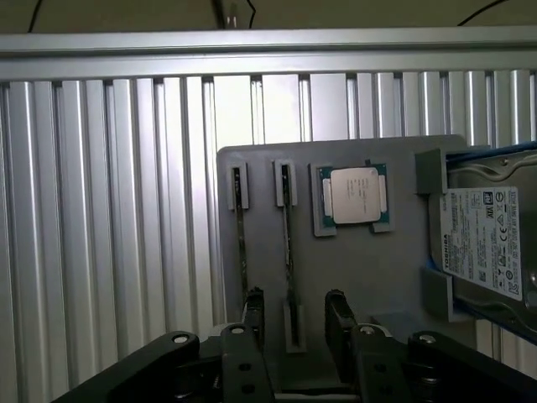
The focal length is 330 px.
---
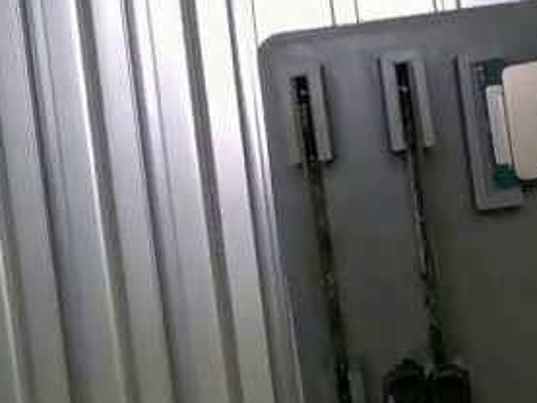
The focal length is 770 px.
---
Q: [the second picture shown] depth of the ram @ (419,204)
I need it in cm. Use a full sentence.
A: The ram @ (419,204) has a depth from the camera of 26.7cm.
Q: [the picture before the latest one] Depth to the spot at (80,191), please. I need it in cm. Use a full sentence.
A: The depth of the spot at (80,191) is 26.4cm.
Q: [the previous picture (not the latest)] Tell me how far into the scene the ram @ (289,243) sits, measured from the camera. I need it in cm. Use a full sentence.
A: The ram @ (289,243) sits 25.2cm from the camera.
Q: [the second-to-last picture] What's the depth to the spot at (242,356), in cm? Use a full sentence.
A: The spot at (242,356) lies at roughly 8.9cm from the camera.
